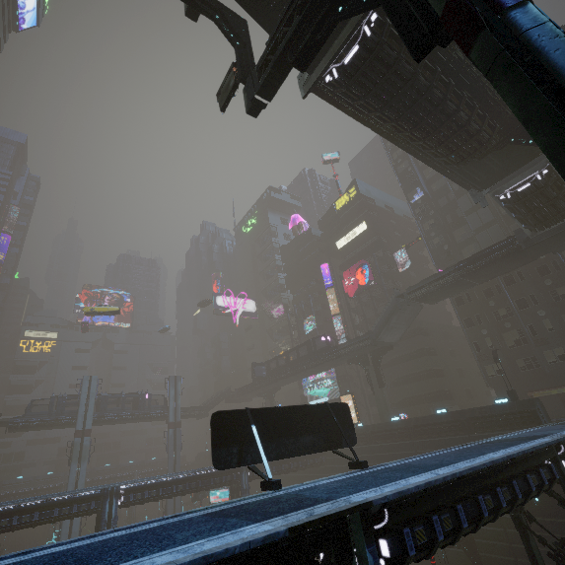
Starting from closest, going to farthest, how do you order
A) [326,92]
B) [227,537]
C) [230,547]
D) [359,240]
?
1. [230,547]
2. [227,537]
3. [326,92]
4. [359,240]

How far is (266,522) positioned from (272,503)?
2.26 meters

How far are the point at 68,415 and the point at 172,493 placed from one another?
2797cm

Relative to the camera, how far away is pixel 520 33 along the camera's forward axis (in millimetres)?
4015

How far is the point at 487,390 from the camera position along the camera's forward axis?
5203 cm

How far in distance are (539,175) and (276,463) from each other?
127ft

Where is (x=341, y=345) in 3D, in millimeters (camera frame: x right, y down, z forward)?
(8242, 8839, 44851)

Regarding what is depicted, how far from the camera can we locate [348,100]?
671 inches

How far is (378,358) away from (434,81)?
3468cm

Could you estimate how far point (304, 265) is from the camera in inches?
2785

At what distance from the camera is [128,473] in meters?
69.6

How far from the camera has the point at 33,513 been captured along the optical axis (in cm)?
2525

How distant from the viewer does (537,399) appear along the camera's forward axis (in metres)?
27.7

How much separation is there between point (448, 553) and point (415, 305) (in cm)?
2452

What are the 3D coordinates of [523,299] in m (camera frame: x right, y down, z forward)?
(26.99, 1.85, 36.57)

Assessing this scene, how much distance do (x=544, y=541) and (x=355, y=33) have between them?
79.9 ft

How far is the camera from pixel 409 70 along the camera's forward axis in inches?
586

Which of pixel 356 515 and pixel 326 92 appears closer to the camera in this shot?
pixel 356 515

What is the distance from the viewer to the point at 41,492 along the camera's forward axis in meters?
60.5

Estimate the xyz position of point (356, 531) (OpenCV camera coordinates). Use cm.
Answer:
(176, 600, 775)

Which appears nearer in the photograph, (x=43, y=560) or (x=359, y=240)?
(x=43, y=560)

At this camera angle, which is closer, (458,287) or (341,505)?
(341,505)

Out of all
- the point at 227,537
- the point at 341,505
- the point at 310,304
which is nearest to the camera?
the point at 227,537
